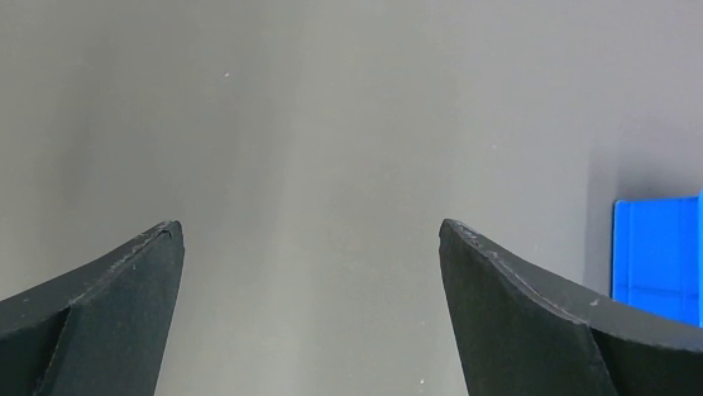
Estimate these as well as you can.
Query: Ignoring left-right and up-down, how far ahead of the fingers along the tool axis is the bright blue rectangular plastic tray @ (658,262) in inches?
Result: 5.5 in
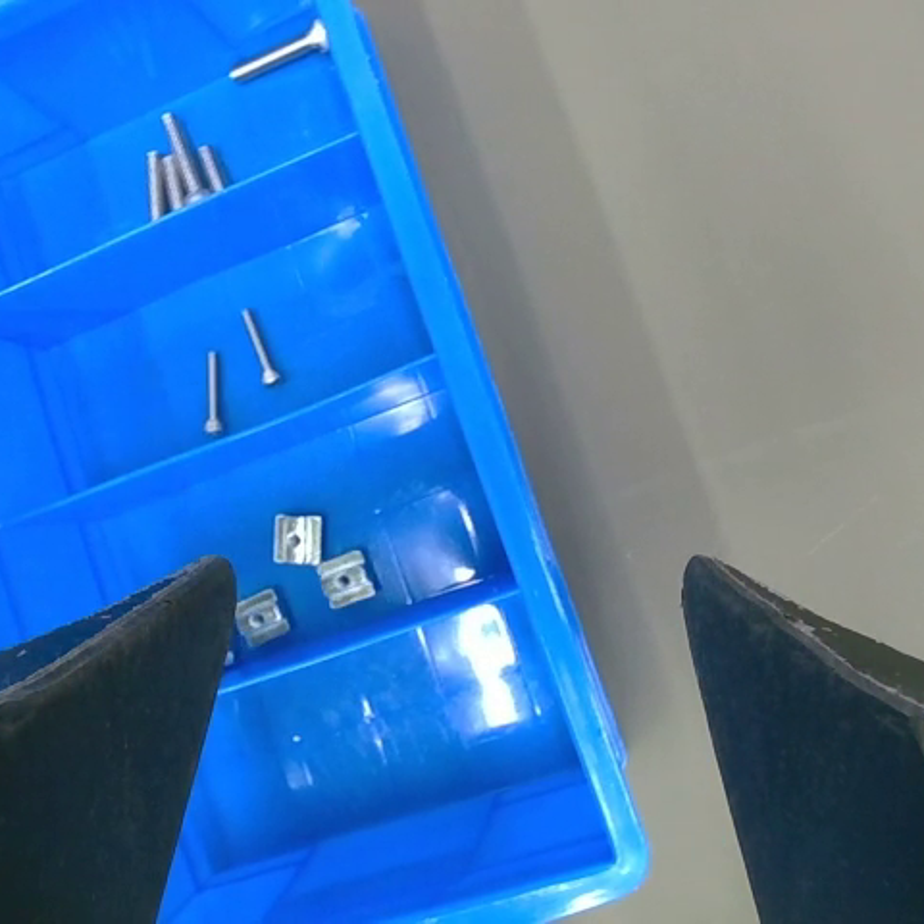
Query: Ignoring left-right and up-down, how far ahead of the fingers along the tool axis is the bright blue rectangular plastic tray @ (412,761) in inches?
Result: 1.0 in
